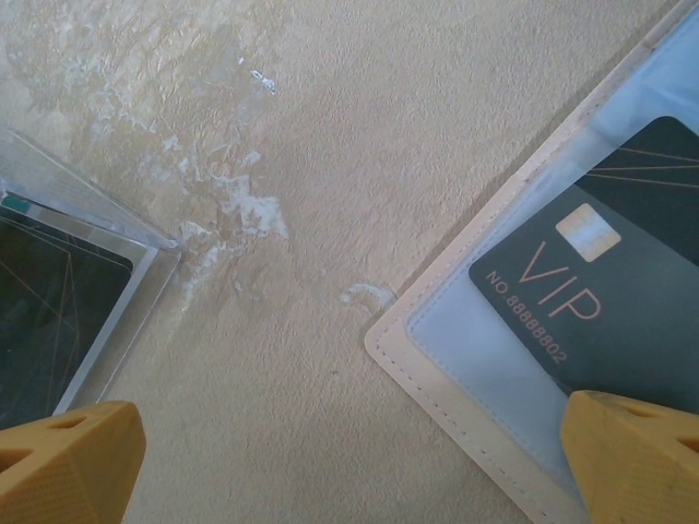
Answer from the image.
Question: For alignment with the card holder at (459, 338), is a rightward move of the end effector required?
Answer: yes

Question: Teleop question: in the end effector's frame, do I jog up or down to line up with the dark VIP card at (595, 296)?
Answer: up

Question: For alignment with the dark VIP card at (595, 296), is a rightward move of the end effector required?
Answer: yes

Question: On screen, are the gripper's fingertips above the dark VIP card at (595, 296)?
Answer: no

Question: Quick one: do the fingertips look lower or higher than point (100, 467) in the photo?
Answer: higher

